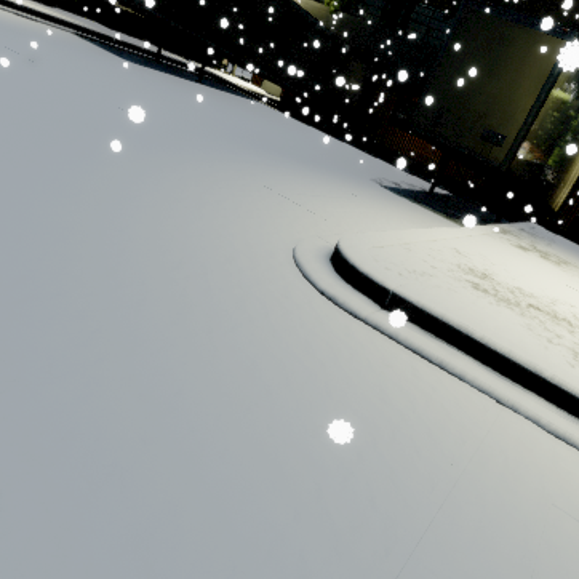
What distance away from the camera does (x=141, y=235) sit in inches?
174

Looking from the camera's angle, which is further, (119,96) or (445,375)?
(119,96)

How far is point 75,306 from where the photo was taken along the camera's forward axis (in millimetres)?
3056

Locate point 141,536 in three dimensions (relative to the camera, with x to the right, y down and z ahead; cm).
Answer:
(-53, 88, 173)

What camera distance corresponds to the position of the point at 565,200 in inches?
989

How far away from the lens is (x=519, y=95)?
1168 cm

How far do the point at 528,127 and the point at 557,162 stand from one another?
6.59 meters

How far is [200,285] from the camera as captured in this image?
394cm

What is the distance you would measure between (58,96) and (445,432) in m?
7.85

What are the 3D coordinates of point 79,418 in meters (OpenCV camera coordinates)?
(-0.90, 0.57, 2.19)

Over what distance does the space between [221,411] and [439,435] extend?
4.67ft

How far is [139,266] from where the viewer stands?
3.88 m

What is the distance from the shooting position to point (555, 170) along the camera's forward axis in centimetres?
1778

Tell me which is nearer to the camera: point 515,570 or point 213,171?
point 515,570

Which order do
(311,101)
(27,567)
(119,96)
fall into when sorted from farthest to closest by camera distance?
(311,101) > (119,96) > (27,567)

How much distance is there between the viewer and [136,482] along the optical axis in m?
1.96

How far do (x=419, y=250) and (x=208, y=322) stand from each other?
399 centimetres

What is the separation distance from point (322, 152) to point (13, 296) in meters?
13.2

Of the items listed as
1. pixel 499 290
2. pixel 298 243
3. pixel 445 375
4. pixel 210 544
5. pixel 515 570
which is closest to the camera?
pixel 210 544

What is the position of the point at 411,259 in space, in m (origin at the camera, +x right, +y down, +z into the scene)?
(1.43, -0.30, 6.01)

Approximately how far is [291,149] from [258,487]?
39.2 feet

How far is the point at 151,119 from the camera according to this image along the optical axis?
9.72 meters

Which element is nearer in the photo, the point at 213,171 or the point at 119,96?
the point at 213,171
